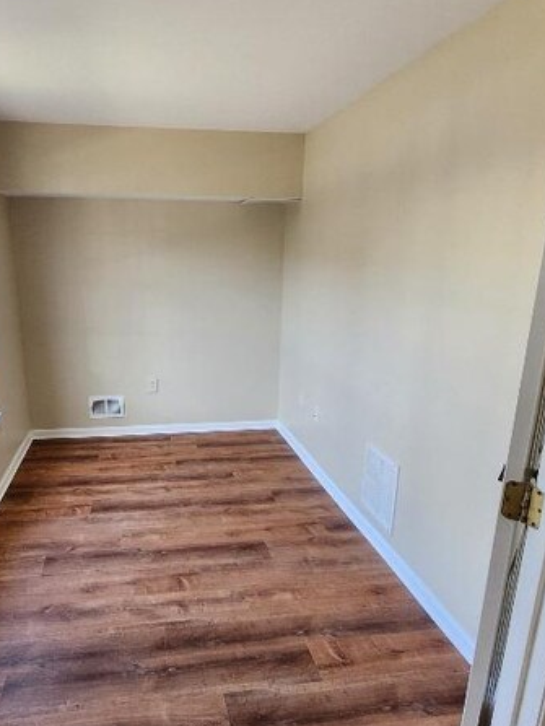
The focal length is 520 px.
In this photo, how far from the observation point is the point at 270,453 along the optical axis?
163 inches

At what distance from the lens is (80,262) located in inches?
158

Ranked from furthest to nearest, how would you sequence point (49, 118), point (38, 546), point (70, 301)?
point (70, 301), point (49, 118), point (38, 546)

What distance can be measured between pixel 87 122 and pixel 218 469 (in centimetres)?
252

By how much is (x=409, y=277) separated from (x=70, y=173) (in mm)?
2389

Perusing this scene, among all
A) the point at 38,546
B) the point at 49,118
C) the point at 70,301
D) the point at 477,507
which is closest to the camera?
the point at 477,507

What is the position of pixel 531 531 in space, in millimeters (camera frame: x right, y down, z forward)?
(512, 349, 1092)

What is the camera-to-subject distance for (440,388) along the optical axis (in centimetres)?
231

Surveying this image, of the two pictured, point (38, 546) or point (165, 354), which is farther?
point (165, 354)

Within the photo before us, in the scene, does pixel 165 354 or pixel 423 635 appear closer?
pixel 423 635

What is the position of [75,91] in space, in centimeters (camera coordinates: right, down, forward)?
(-108, -143, 286)

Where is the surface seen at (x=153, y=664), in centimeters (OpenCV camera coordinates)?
(-48, 120, 191)

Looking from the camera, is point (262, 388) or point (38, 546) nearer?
point (38, 546)

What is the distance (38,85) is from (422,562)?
304cm

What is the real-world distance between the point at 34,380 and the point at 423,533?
10.4ft

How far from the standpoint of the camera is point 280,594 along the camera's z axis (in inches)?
94.7

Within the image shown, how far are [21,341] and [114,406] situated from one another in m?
0.90

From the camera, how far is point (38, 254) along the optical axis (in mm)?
3904

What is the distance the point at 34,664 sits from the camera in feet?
6.09

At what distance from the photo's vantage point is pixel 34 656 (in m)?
1.90

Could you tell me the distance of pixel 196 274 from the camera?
4271 mm

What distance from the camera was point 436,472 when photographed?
2.34 m

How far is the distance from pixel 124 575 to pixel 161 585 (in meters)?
0.22
